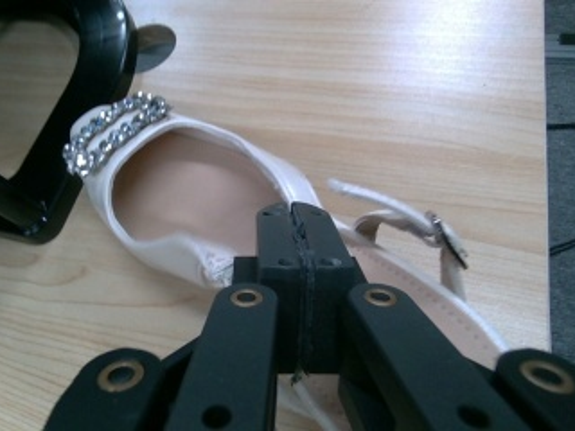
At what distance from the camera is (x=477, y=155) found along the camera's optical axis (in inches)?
7.91

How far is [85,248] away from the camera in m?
0.207

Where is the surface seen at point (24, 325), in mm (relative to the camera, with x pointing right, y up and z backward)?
(-137, -57, -191)

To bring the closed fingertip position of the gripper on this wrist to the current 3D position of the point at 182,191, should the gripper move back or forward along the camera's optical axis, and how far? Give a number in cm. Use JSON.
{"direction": "forward", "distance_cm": 8.2}

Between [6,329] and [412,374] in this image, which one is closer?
[412,374]

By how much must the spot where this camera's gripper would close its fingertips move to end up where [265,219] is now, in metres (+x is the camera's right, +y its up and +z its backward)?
(-0.007, 0.005, -0.006)

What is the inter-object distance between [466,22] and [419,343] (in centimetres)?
23.9

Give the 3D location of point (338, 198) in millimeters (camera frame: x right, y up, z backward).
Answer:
(25, 9, -200)

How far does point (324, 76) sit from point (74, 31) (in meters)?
0.205

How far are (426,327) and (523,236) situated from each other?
0.139 m

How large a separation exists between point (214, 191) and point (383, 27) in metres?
0.152

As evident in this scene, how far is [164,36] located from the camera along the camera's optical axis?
0.275 metres

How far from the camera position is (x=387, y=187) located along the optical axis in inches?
7.86

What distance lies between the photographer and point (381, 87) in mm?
228

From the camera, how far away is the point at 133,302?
19.0 cm

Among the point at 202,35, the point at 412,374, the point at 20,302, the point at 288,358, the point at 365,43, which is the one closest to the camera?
the point at 412,374

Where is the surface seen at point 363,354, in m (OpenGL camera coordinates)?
(0.013, -0.024, -0.069)

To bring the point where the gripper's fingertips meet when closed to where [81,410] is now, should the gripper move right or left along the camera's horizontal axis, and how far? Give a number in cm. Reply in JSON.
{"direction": "left", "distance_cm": 2.7}

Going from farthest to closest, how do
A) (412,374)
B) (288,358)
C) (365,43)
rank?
(365,43) > (288,358) > (412,374)

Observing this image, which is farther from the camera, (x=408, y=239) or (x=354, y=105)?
(x=354, y=105)

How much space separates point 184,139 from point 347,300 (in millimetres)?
146

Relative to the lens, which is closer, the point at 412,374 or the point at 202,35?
the point at 412,374

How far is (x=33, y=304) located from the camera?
7.73 inches

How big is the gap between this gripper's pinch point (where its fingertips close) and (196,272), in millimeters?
64

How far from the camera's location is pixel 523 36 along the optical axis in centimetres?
22.9

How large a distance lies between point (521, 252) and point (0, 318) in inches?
10.13

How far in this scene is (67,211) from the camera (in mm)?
216
